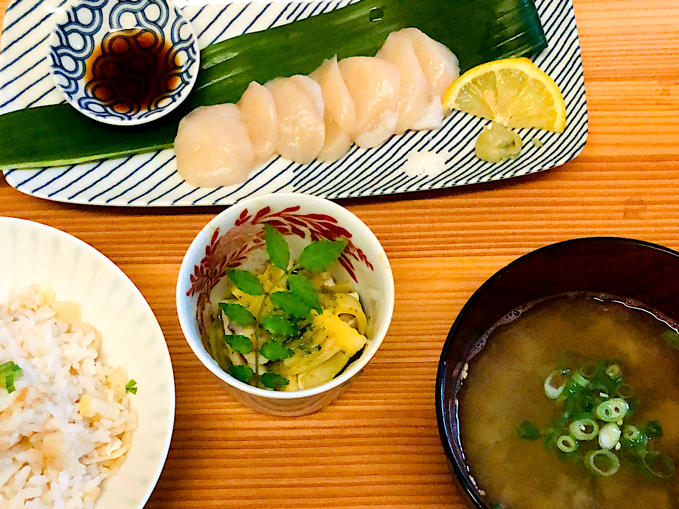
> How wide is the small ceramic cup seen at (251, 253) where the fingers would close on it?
Something like 8.0 centimeters.
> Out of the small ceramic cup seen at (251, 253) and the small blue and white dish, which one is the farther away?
My answer is the small blue and white dish.
